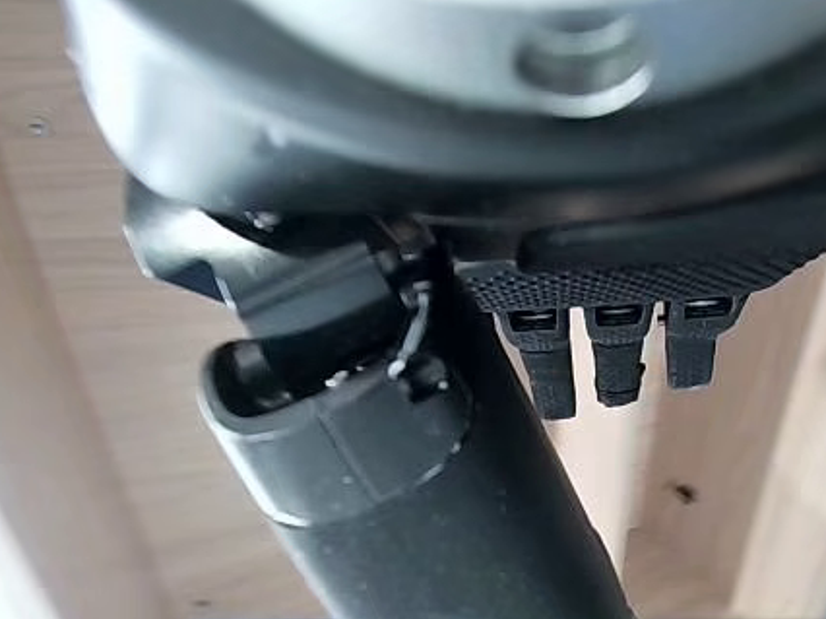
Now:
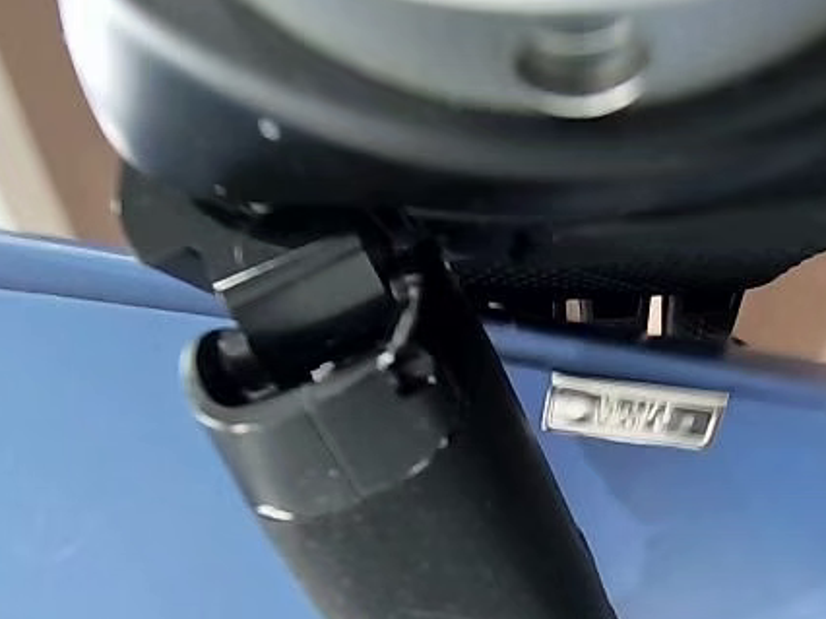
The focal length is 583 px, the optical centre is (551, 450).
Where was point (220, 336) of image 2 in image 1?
on the gripper
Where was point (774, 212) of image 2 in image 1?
on the gripper
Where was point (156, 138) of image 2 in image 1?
on the gripper
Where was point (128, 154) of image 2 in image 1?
on the gripper
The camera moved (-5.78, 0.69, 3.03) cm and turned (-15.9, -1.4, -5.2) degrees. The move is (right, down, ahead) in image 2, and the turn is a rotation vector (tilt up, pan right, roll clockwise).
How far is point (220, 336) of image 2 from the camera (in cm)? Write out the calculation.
In image 1: it moves with the camera, so can't triangulate
Estimated depth ≈ 6.3 cm
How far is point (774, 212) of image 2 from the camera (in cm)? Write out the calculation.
In image 1: it moves with the camera, so can't triangulate
Estimated depth ≈ 6.1 cm
